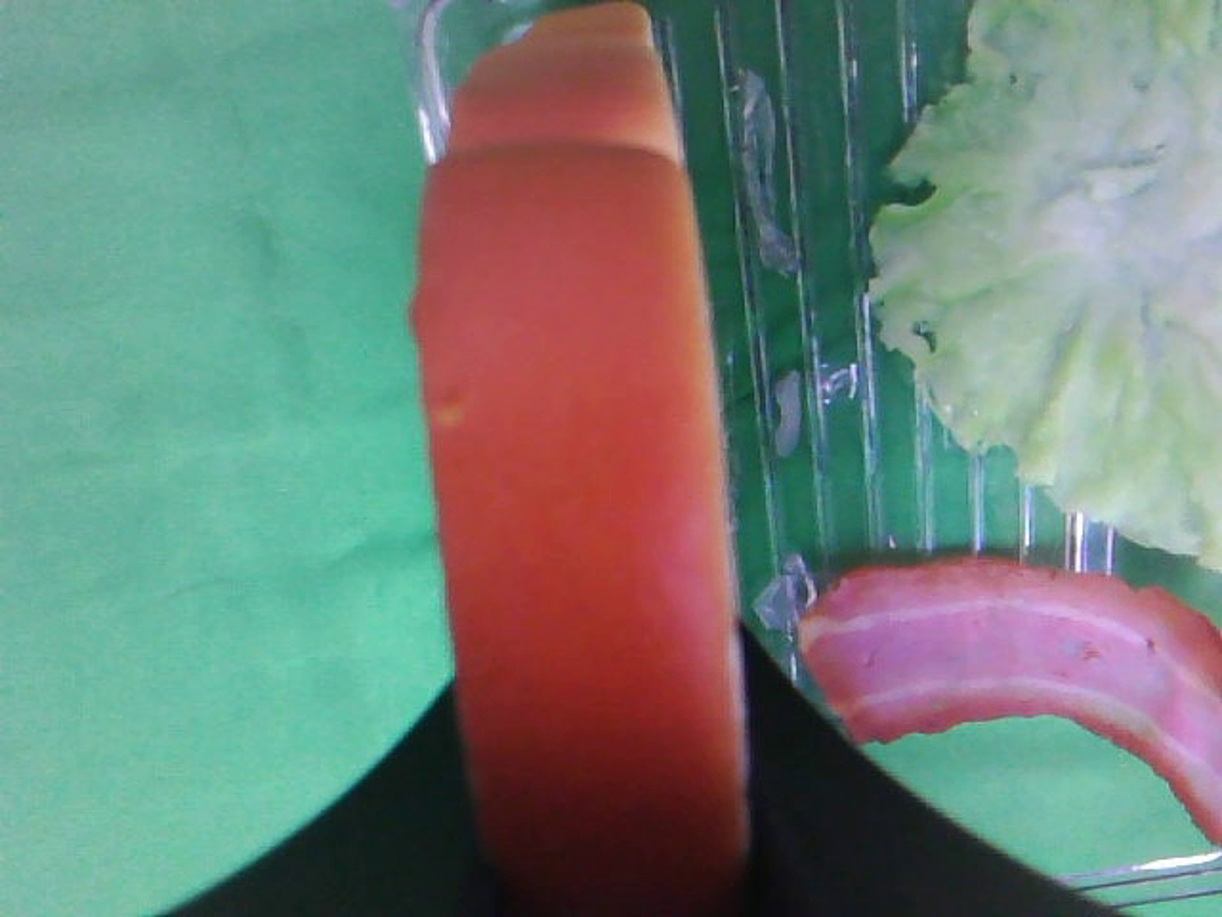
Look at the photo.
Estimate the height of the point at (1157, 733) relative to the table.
2.5 centimetres

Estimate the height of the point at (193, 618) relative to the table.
0.0 centimetres

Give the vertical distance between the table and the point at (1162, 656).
2.2 centimetres

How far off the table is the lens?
18.8 centimetres

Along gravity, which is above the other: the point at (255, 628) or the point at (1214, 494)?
The point at (1214, 494)

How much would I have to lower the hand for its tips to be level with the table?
8.9 centimetres

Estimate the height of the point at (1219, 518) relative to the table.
3.3 centimetres

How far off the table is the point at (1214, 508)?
3.2 centimetres

